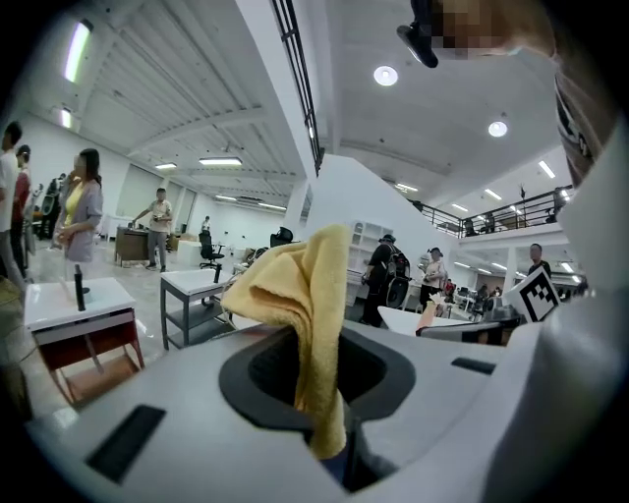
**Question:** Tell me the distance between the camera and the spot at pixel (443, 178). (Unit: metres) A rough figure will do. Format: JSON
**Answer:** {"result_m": 5.7}

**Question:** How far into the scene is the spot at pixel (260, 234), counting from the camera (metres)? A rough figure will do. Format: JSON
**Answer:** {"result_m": 5.2}

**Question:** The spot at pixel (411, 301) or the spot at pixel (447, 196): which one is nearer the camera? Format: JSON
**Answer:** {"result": "spot at pixel (411, 301)"}

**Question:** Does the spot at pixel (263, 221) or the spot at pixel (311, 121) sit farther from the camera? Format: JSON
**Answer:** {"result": "spot at pixel (263, 221)"}

